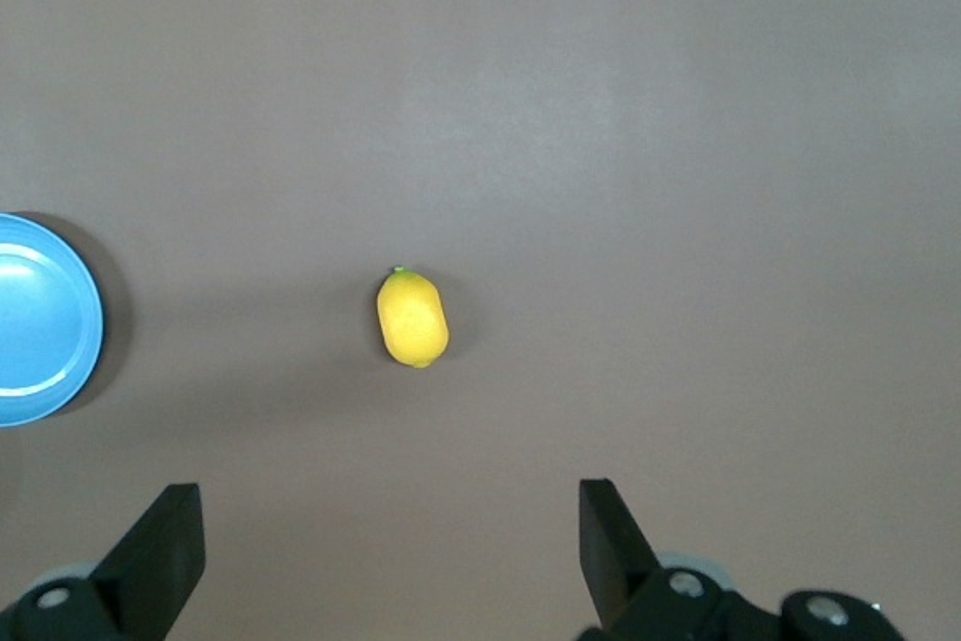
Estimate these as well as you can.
- how far till the fingertips are even with the yellow lemon
- ~15.1 inches
- is it lined up with the yellow lemon within 1 inch or not
- no
